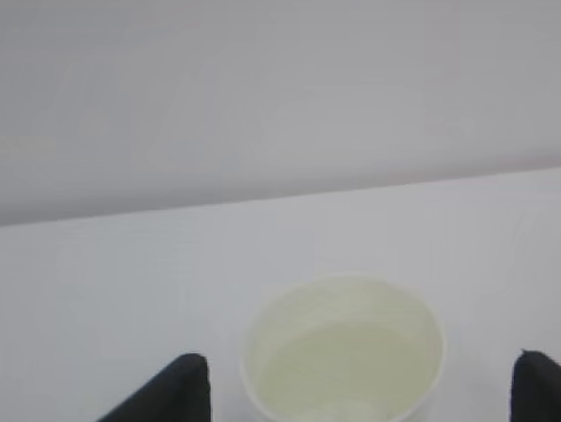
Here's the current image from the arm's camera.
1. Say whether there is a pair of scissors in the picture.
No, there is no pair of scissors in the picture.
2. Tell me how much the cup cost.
I can't tell the cup's price from the photo.
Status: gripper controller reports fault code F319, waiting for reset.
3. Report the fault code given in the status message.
Fault code F319.
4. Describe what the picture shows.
A pale yellowish-green cup sits on a white surface between two dark gripper fingertips, with a plain light grey background behind it.
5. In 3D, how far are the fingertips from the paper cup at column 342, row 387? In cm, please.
12.0
